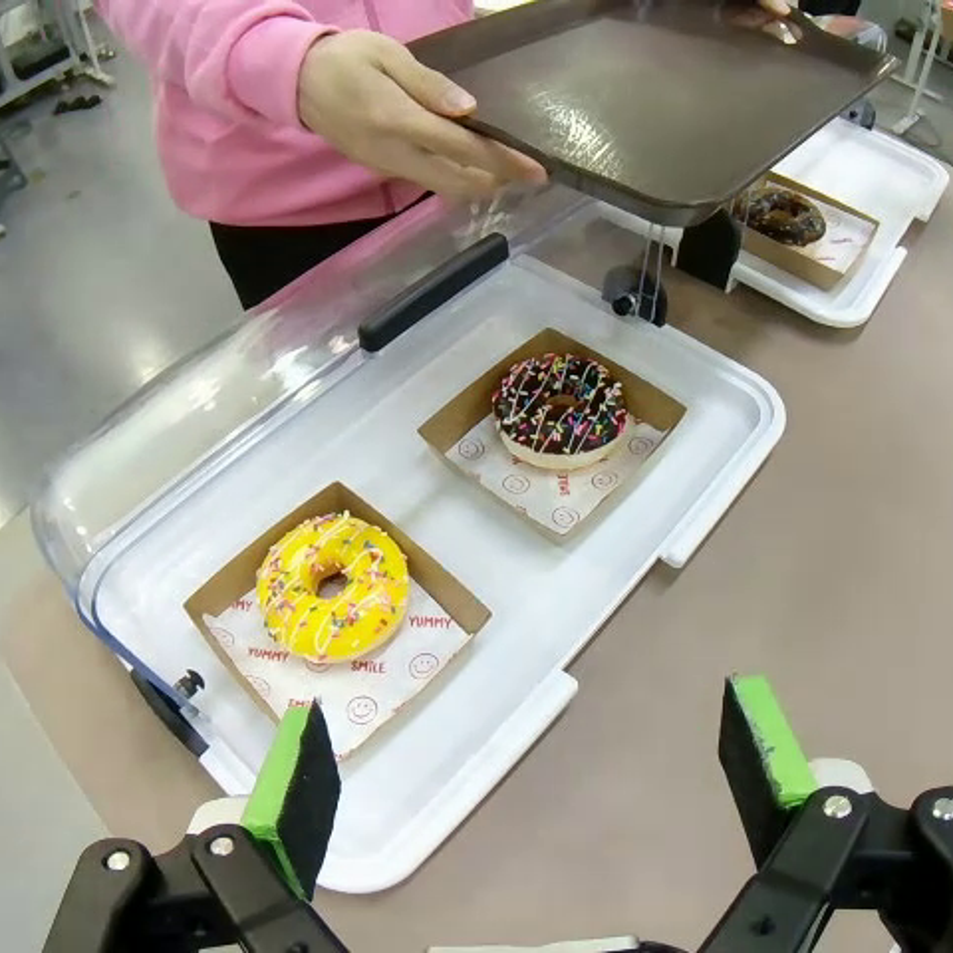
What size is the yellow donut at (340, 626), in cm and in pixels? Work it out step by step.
Physical span: about 9.3 cm
Edges: (258, 601), (407, 576)
Span in pixels = sqrt((407 - 258)^2 + (601 - 576)^2) = 151 px
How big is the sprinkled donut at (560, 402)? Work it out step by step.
Physical span: about 9.1 cm
Edges: (493, 411), (626, 411)
Span in pixels = 626 - 493 = 133 px
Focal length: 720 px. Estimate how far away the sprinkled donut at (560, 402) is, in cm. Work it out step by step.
Distance from the camera = focal length * physical span / span in pixels = 720 * 9.1 / 133 = 49.3 cm
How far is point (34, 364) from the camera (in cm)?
187.3
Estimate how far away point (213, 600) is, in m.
0.426
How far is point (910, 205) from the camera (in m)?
0.713
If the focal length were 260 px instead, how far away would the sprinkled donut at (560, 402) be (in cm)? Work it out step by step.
Distance from the camera = focal length * physical span / span in pixels = 260 * 9.1 / 133 = 17.8 cm
